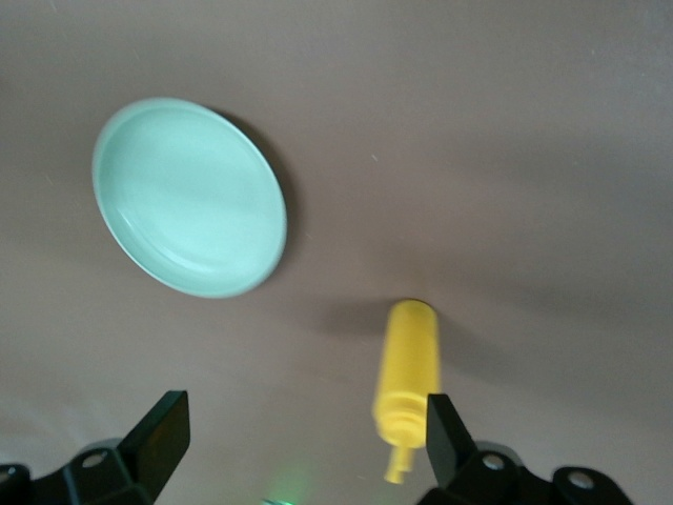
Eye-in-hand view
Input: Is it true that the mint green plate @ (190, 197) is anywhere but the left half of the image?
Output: no
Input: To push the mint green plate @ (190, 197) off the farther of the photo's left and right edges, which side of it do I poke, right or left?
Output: left
